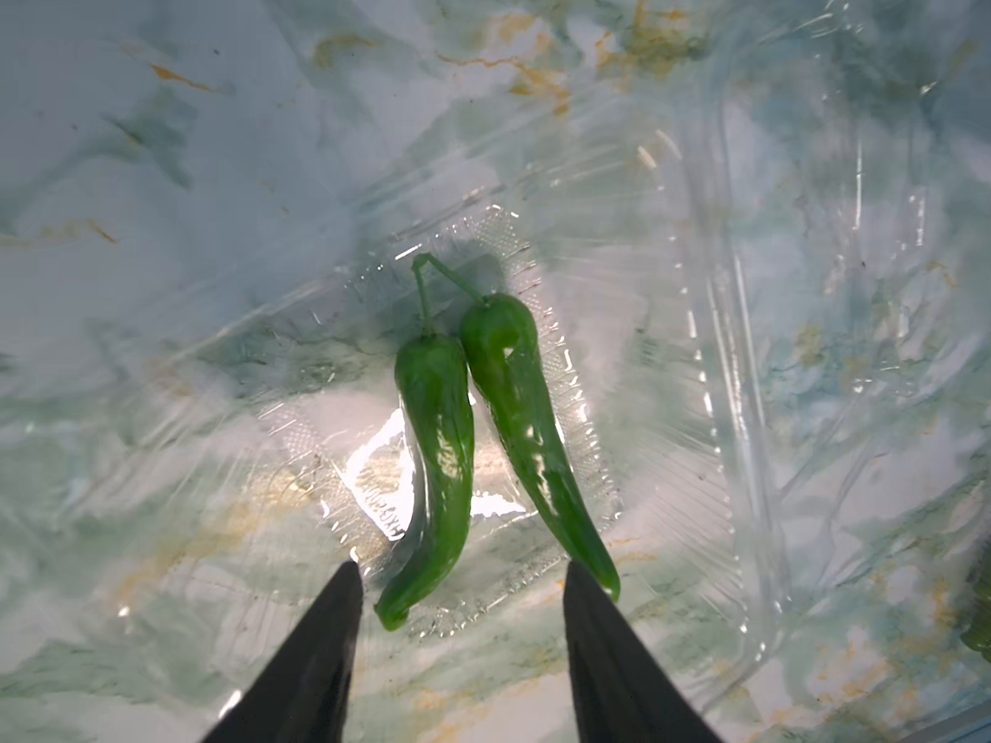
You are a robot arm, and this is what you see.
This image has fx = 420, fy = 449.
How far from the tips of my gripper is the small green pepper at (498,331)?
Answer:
Roughly 0.065 m.
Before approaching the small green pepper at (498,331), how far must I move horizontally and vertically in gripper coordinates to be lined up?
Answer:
0.014 m right / 0.037 m up.
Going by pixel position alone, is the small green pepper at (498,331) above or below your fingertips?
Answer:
Above.
